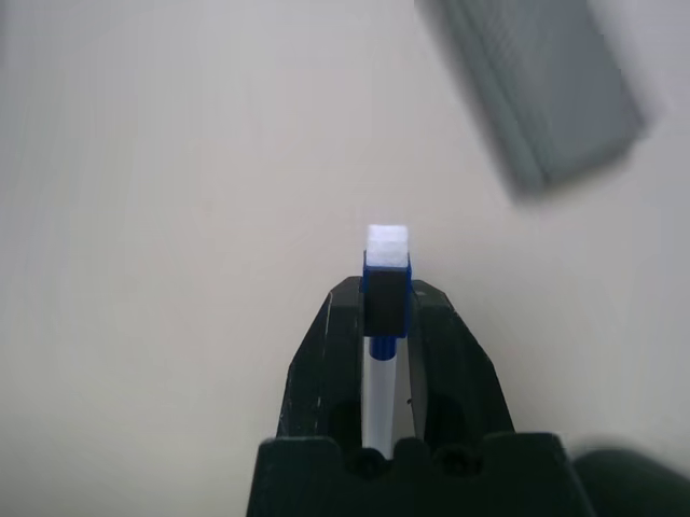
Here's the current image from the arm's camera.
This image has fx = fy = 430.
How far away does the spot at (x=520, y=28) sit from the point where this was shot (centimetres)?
16.5

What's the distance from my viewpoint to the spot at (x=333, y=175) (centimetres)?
18.0

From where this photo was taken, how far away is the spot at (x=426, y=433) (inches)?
3.3

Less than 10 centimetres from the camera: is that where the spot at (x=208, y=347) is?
no

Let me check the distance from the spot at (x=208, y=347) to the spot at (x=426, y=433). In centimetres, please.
11.9

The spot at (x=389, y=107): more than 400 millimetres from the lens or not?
no

